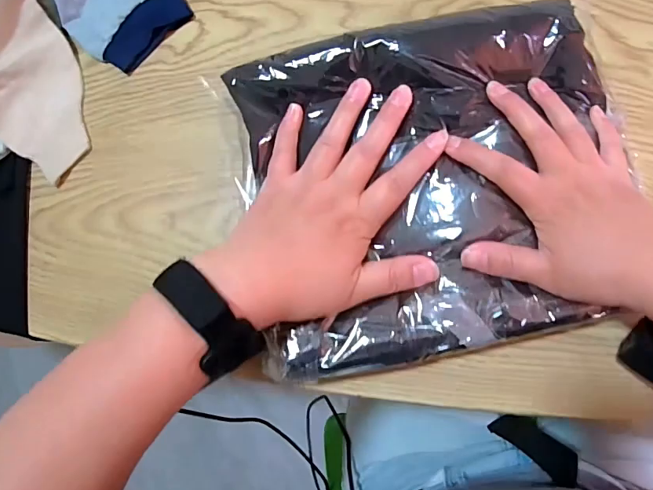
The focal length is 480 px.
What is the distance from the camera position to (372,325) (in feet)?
0.930

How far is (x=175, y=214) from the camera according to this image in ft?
1.169

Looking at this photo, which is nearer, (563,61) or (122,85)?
(563,61)

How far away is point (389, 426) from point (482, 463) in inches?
5.20

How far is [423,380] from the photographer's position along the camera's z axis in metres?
0.300

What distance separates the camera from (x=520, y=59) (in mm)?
283

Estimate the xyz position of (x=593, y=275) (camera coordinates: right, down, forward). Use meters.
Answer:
(0.143, 0.014, 0.231)

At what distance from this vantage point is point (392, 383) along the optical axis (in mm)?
306

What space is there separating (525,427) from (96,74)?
0.536 m

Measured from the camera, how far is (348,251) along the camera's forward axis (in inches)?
11.05

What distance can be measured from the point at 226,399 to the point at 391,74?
98.7cm

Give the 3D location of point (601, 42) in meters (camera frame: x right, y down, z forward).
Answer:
(0.200, -0.164, 0.305)

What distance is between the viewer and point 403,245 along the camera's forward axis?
0.966 ft

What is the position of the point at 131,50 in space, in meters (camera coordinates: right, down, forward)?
(-0.179, -0.174, 0.381)

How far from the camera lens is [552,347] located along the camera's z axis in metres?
0.287

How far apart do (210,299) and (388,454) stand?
1.130 ft

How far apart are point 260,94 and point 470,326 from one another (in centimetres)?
20.1

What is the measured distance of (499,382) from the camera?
0.289 meters

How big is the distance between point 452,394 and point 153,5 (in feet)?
1.325
